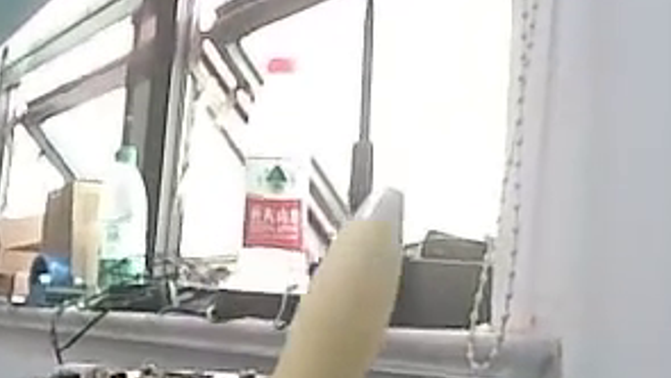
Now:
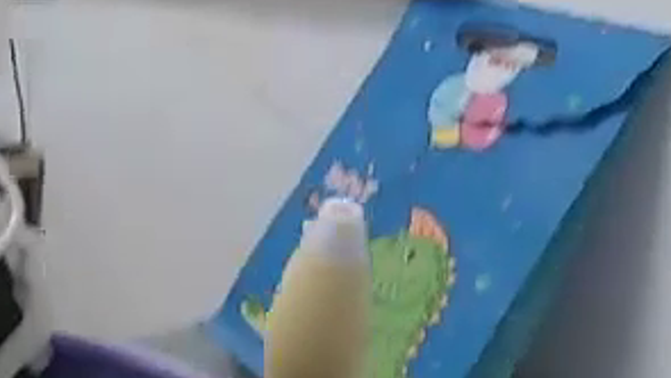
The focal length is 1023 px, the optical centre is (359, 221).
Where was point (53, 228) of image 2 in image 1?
out of view
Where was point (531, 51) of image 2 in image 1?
out of view
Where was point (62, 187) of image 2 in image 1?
out of view
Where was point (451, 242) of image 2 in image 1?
out of view
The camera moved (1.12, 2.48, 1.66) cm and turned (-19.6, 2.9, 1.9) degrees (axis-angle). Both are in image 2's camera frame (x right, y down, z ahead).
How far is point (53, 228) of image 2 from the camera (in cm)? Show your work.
Same point in image 1: out of view, so can't triangulate
Depth by eye: about 124.4 cm
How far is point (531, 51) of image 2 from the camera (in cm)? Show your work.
Same point in image 1: out of view, so can't triangulate
Depth by eye: about 55.6 cm
